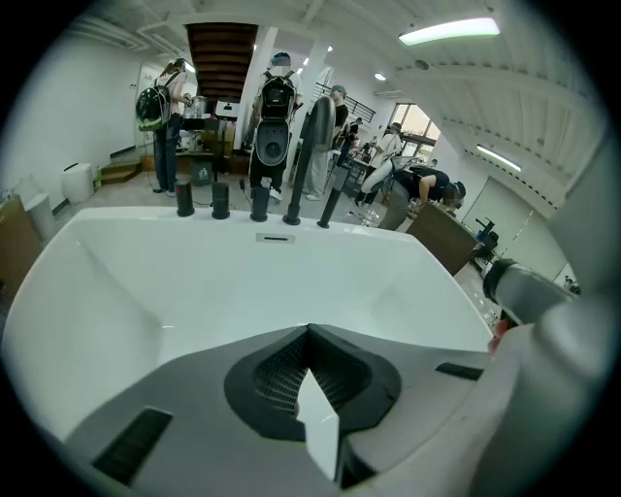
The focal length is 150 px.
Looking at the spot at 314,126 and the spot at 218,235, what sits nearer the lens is the spot at 314,126.
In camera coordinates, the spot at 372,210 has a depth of 2669 millimetres.
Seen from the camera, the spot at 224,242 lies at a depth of 349 millimetres.
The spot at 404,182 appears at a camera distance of 1194 millimetres.
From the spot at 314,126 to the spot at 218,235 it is 334 millimetres.
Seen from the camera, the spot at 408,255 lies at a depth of 619 millimetres.
